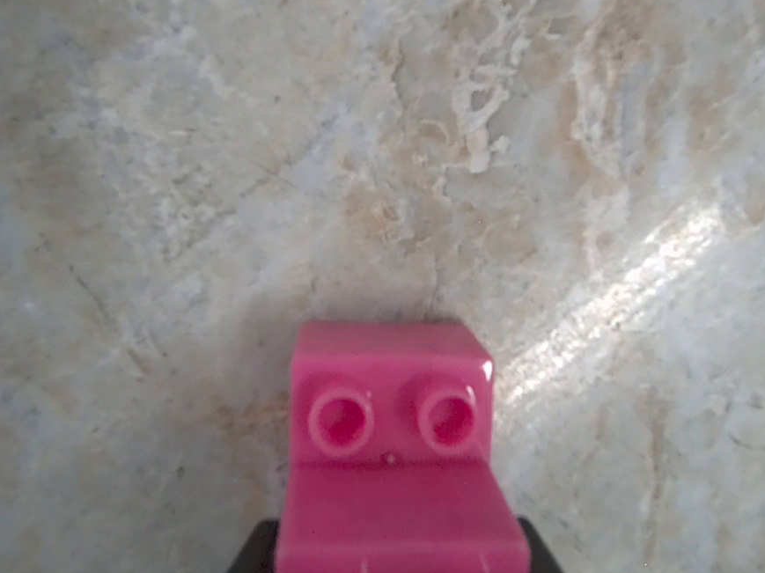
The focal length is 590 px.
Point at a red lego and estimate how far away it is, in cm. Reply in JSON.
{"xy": [404, 556], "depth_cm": 7.3}
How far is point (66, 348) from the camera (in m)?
0.105
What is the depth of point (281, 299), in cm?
10.8
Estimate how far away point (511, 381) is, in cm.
11.3
